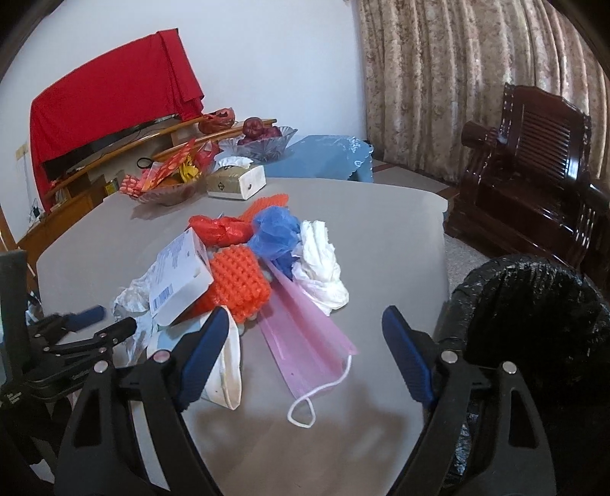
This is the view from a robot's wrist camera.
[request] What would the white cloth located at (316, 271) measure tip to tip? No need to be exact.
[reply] 4 inches
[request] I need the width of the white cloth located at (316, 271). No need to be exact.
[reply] 2 inches
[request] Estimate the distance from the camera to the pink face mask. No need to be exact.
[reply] 8 inches
